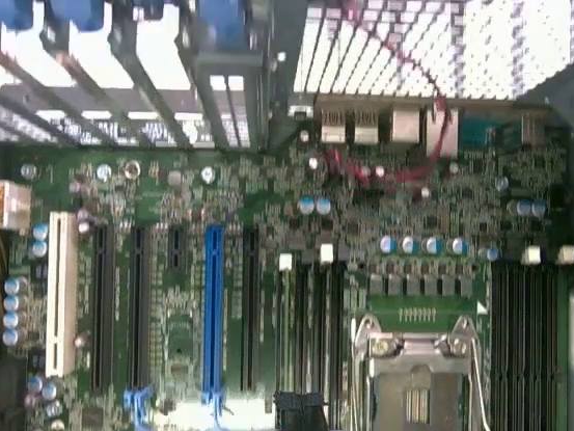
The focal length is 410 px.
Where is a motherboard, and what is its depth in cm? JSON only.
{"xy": [195, 285], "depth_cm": 23.1}
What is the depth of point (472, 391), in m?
0.23
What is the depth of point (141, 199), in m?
0.23
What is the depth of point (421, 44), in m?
0.15
